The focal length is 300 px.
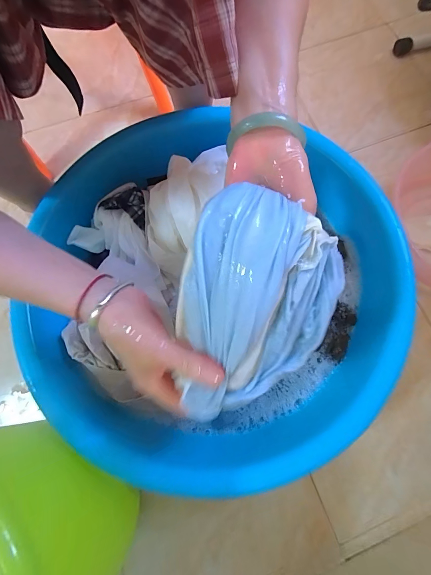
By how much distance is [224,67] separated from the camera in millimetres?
237

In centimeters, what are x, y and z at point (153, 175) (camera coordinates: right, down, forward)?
(-8.9, -16.9, 44.1)

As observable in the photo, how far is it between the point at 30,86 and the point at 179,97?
0.23 metres

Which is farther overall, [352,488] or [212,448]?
[352,488]

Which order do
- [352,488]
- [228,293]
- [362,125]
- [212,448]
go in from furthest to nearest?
[362,125]
[352,488]
[212,448]
[228,293]

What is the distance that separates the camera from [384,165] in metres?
0.58

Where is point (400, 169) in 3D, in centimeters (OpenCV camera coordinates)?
(37.7, -24.2, 56.8)

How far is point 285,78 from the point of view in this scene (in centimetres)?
24.2

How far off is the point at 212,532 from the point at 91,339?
339 millimetres

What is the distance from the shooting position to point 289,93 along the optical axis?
24.4 centimetres

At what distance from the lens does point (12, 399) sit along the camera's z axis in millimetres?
532

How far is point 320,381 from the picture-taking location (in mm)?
427

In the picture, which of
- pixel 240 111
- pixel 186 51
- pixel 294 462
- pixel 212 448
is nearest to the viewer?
pixel 240 111

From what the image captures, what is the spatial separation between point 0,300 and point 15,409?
0.19m

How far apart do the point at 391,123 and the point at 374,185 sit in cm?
30.4

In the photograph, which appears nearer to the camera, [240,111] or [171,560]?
[240,111]

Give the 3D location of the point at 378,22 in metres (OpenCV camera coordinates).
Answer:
(0.395, -0.643, 0.661)

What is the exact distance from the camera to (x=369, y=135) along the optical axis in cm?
58.8

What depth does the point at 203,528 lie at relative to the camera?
1.527ft

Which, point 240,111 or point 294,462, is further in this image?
point 294,462

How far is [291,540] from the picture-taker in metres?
0.45

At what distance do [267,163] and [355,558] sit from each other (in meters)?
0.54
